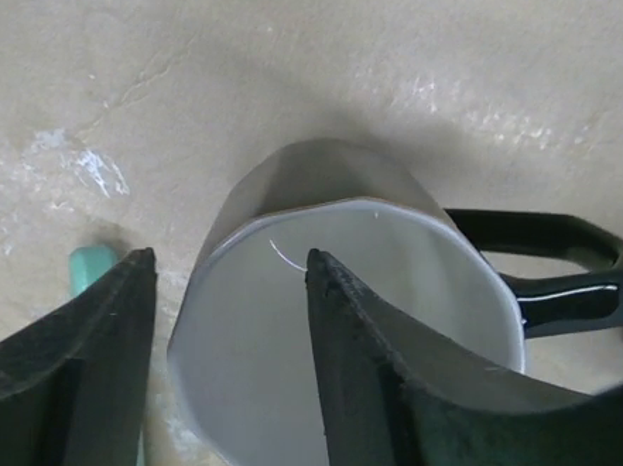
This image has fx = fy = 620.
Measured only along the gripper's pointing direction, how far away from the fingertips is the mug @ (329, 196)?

~1.2 cm

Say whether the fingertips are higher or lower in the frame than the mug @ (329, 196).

Lower

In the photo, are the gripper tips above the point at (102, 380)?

Yes

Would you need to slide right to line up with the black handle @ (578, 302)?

Yes

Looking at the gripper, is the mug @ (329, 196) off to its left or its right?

Right

